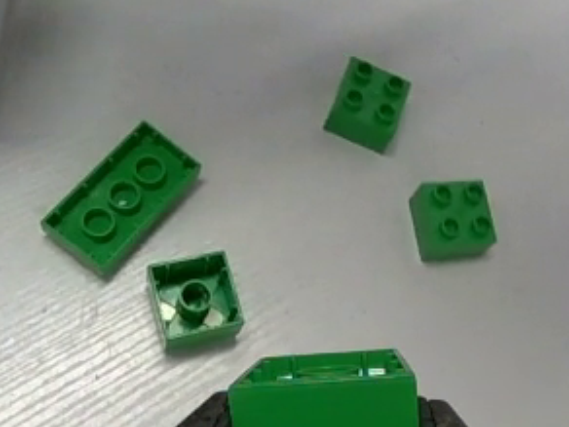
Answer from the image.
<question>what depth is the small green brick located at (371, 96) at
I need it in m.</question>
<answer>0.355</answer>
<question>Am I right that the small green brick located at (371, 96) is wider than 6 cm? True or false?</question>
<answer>False</answer>
